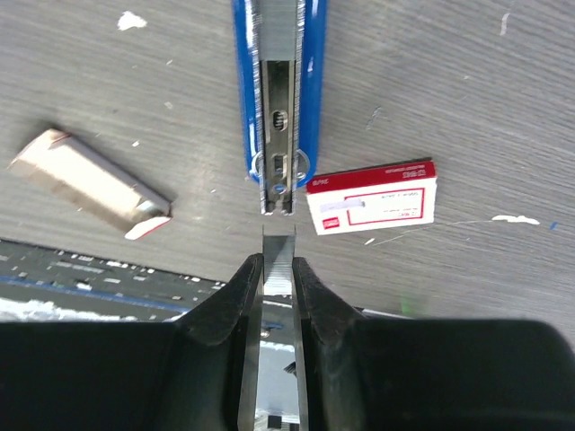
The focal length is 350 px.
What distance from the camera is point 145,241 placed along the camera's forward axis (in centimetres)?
25.6

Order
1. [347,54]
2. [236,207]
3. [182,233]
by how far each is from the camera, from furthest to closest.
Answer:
[182,233] > [236,207] > [347,54]

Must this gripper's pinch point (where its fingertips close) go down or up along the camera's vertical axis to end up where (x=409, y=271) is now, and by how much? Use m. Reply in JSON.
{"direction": "down", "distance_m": 0.023}

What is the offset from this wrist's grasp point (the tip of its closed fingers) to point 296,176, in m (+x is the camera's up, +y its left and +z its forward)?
(0.037, -0.008, 0.006)

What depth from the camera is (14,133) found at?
0.18 metres

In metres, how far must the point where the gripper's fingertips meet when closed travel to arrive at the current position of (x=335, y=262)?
0.13

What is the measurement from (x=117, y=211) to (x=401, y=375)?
0.23m

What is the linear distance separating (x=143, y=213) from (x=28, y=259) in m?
0.13

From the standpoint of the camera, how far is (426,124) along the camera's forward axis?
0.555 feet

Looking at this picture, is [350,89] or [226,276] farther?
[226,276]

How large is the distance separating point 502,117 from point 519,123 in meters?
0.01

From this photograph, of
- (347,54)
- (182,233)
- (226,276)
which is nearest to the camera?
(347,54)

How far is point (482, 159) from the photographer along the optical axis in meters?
0.18

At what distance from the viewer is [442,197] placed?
0.21 meters

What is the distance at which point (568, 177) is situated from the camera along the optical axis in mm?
192

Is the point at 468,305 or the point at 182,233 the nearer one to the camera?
the point at 182,233

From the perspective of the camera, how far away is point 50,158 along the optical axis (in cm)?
18.9

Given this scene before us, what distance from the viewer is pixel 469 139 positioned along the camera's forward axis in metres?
0.17

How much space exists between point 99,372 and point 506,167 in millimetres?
212

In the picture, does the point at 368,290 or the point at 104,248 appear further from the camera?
the point at 368,290

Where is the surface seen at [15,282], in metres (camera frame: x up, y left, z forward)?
(-0.055, 0.234, 0.306)

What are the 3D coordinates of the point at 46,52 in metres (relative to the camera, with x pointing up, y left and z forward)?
(0.071, 0.100, 0.147)

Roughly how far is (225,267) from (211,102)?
14.7cm

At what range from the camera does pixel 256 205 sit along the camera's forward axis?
0.22 m

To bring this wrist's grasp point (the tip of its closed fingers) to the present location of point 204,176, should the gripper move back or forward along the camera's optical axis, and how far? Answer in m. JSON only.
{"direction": "forward", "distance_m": 0.053}

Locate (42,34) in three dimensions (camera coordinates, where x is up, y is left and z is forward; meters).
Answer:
(0.075, 0.097, 0.142)

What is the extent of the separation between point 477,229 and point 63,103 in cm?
25.0
